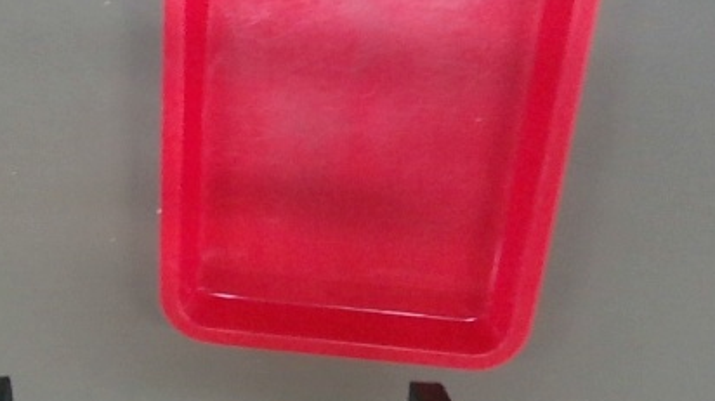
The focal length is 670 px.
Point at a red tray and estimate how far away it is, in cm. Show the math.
Position in the image: (379, 26)
Opposite edges: (164, 102), (571, 123)
Span in the image = √((571 − 164)² + (123 − 102)²) = 408 px
Real span ≈ 26.1 cm
Distance from the camera = focal length × real span ÷ span in the image = 670 × 26.1 ÷ 408 = 42.9 cm
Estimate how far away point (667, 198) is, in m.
0.46
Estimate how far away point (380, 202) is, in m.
0.48
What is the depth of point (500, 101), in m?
0.45
